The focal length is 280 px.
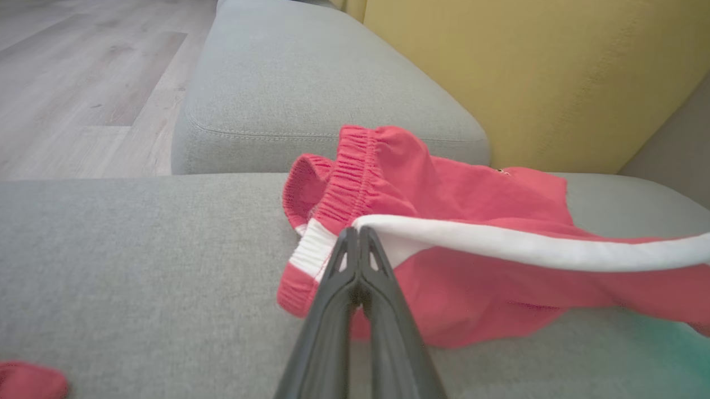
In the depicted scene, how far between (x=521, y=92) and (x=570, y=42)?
0.339 feet

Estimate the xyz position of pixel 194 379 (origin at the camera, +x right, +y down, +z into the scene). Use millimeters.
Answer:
(-74, 83, 121)

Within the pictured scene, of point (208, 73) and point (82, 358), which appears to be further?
point (208, 73)

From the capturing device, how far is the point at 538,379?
0.473 ft

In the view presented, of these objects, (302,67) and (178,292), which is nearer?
(178,292)

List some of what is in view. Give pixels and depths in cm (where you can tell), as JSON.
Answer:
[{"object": "garment", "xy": [447, 195]}, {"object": "yellow back cushion", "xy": [531, 71], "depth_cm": 50.0}]

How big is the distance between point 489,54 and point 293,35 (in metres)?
0.457

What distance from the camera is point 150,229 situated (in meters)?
0.185

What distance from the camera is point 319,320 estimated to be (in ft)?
0.212

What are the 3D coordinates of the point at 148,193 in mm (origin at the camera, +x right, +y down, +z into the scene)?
(-164, -5, 216)

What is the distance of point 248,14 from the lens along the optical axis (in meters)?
0.817

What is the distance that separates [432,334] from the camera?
0.455 feet

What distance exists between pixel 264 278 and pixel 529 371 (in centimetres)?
16.4

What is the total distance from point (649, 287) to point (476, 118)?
20.67 inches

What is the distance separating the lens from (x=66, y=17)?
1.636 meters

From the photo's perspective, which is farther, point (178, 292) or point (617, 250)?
point (178, 292)

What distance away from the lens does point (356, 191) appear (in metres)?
0.122

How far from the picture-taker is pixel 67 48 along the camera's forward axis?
1.285 metres
